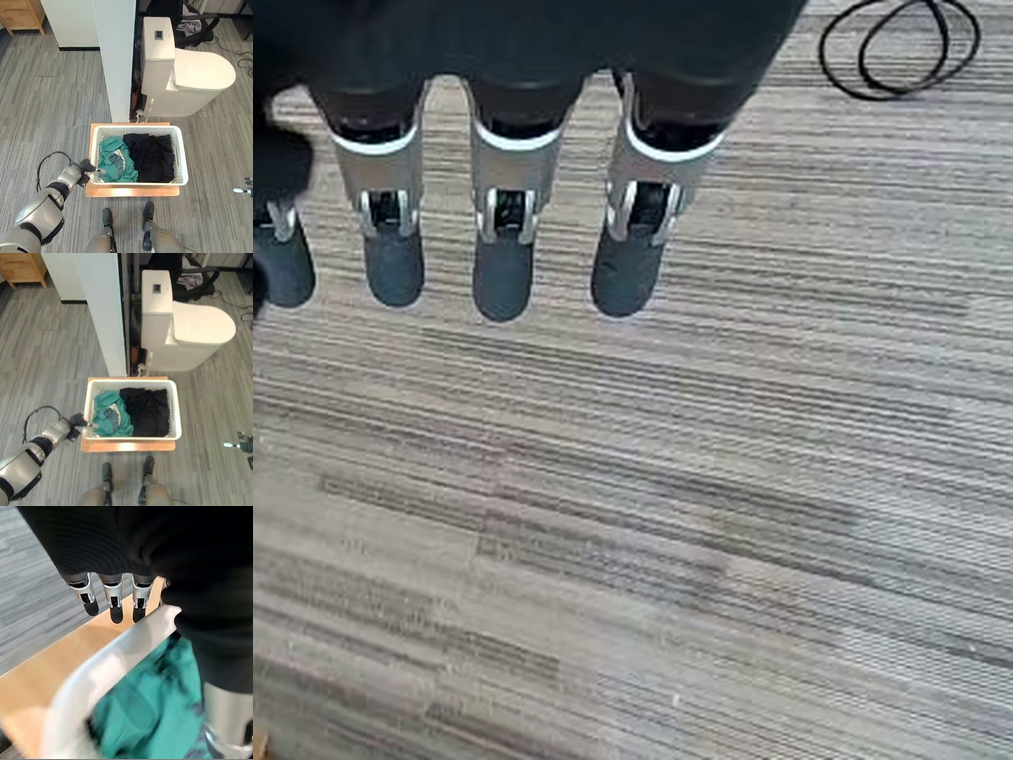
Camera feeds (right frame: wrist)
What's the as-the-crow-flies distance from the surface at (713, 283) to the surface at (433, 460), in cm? I get 32 centimeters.
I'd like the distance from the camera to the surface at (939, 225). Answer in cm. I'd estimate 79 centimeters.
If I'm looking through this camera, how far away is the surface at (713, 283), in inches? I'd say 31 inches.
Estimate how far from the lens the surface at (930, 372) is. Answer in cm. Estimated at 73 centimeters.
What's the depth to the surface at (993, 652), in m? About 0.64 meters.
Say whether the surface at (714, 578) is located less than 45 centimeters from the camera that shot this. no
